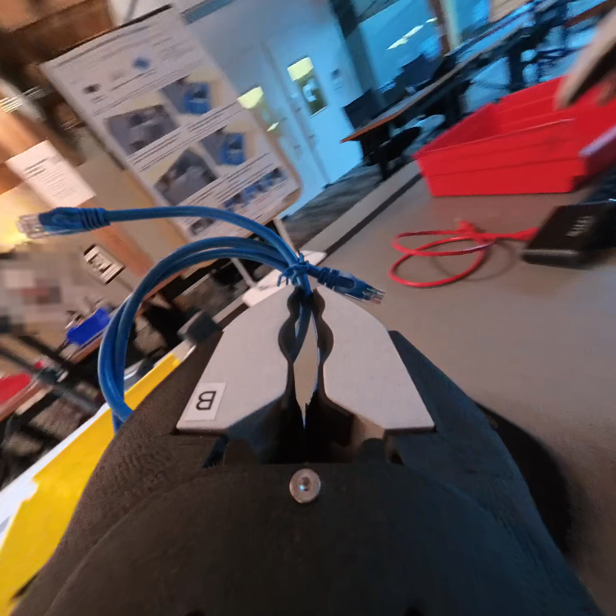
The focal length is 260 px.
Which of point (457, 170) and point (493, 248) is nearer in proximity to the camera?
point (493, 248)

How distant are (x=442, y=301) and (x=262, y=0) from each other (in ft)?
19.544

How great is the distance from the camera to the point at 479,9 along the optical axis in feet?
12.750

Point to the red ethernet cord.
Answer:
[440,253]

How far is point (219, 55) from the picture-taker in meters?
3.882

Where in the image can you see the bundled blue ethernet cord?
(200,248)

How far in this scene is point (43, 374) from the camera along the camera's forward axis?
0.596 meters

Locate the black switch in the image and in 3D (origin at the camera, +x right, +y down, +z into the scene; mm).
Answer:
(576, 233), at (277, -77, 266)

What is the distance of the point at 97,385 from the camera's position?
134.9 centimetres

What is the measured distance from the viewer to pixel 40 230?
0.117 m

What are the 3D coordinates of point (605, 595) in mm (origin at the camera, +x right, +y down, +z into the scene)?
(148, 143, 128)

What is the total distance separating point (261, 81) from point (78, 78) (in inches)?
195.57

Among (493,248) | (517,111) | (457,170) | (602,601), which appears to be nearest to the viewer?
(602,601)

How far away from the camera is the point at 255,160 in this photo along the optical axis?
58.7cm

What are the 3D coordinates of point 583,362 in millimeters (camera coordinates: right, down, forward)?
(220, 43, 206)

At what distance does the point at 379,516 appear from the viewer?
0.045 meters

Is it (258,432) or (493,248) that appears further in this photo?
(493,248)

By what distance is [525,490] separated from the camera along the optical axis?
0.052 metres

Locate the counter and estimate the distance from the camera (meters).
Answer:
(466, 333), 0.280 meters

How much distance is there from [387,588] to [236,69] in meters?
5.596

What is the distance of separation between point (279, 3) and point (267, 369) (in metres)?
6.246
